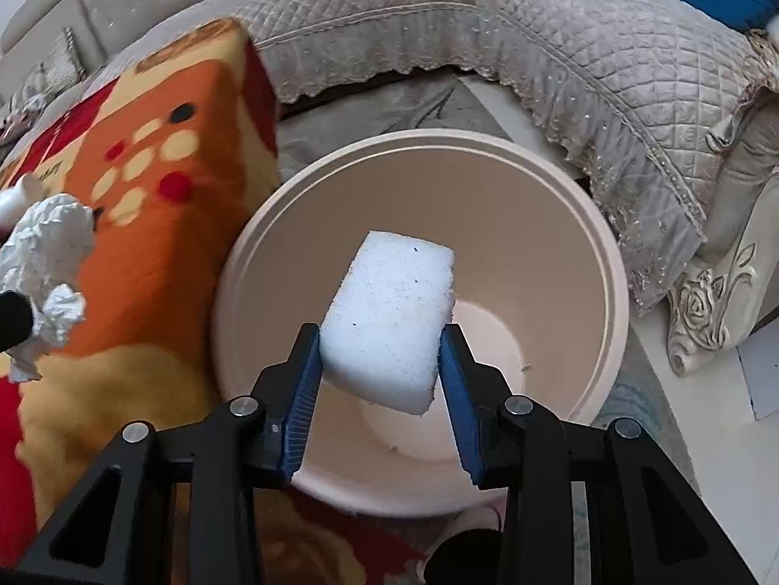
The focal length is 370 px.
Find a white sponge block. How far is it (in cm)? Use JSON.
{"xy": [390, 309], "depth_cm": 11.5}
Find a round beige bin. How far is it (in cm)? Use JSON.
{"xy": [567, 258], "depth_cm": 24.3}
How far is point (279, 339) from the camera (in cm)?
28.5
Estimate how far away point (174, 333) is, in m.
0.172
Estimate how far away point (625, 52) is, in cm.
41.0
